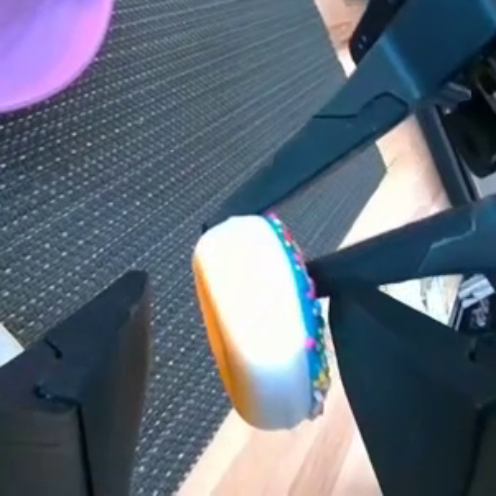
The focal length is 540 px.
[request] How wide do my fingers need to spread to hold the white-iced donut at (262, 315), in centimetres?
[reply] About 2.3 cm across.
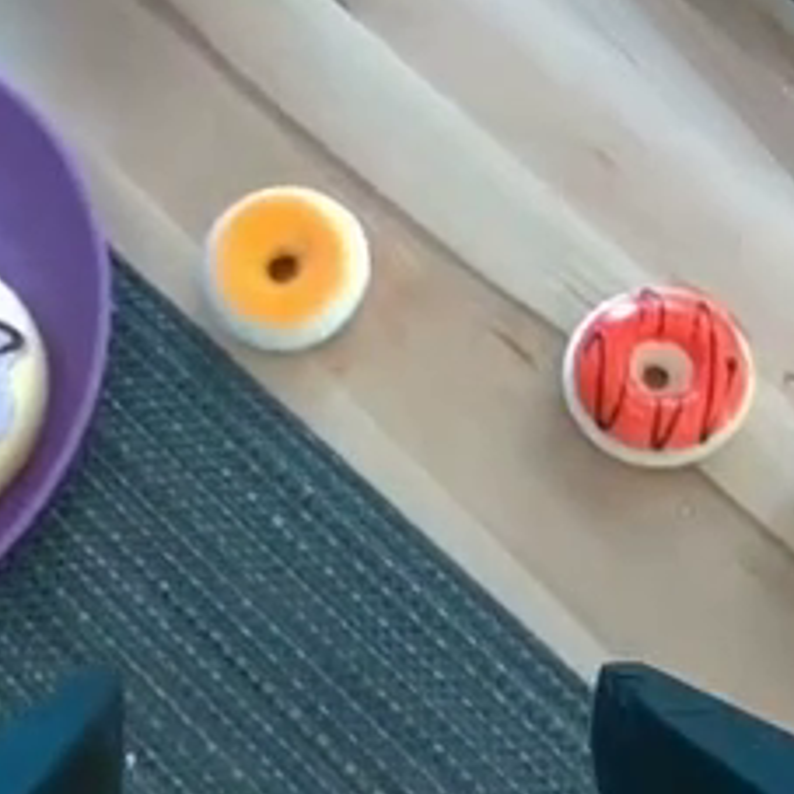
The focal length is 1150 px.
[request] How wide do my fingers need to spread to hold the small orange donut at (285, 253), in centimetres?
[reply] About 4.8 cm across.
